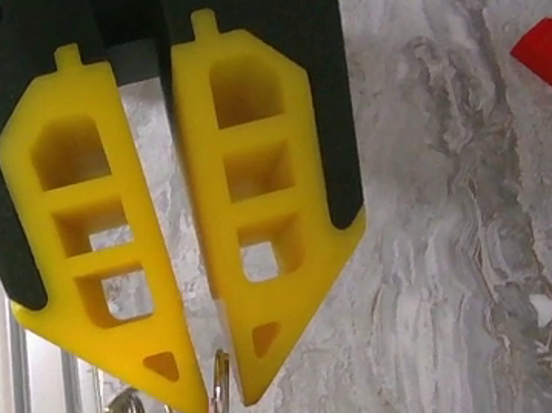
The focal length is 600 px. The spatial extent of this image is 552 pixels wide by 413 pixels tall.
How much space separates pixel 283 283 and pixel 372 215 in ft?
1.081

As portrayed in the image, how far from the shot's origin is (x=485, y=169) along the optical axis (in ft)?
1.478

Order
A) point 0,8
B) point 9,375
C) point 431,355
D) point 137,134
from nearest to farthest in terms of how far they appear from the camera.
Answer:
point 0,8, point 9,375, point 431,355, point 137,134

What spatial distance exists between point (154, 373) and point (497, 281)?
360 millimetres

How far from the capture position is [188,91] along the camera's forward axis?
9.0 cm

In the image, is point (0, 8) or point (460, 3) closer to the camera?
point (0, 8)

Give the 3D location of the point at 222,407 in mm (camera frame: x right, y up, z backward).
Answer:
(-8, -32, -92)

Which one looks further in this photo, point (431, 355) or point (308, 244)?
point (431, 355)

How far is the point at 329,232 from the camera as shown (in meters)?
0.100

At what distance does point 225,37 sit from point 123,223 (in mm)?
35

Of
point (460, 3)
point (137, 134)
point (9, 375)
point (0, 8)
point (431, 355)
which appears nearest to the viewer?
point (0, 8)

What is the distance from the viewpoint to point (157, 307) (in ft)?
0.309

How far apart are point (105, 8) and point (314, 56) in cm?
3.8

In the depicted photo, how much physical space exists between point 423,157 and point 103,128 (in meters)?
0.384

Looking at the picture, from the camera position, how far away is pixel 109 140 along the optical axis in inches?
3.48

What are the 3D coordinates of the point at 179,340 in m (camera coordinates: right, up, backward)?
(-0.016, -0.022, -0.096)

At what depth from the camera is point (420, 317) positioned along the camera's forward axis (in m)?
0.396

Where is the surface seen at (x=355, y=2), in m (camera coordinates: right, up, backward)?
(0.063, 0.164, -0.502)

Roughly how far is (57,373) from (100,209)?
292 mm

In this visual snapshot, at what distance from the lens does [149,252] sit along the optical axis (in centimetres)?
9.2

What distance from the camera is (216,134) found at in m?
0.092

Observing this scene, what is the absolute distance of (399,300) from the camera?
39.9 cm

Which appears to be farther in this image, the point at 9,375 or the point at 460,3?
the point at 460,3
